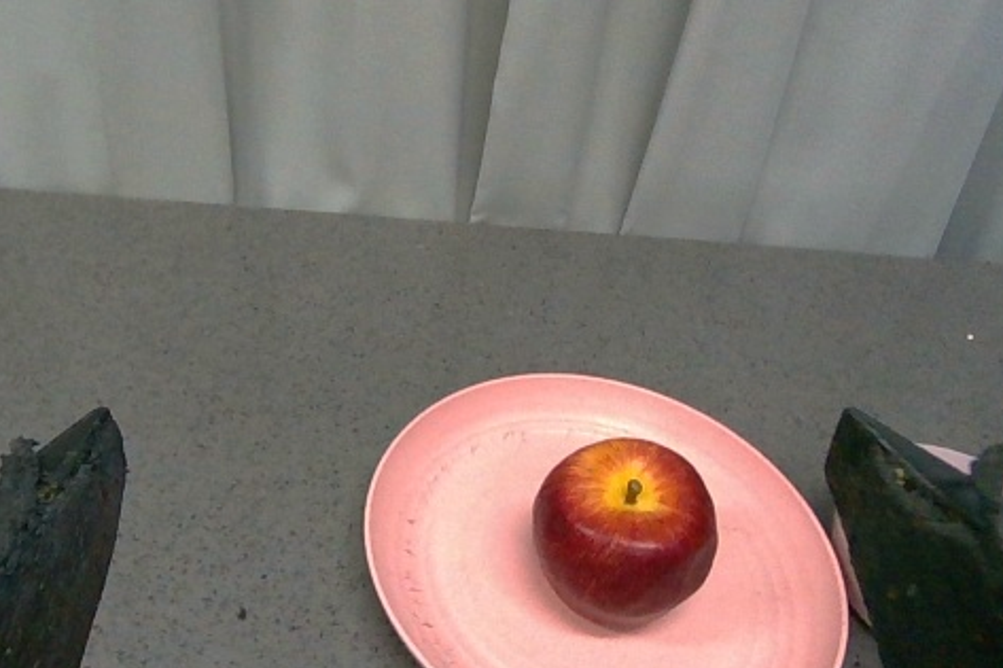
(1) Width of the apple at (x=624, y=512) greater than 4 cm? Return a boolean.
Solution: true
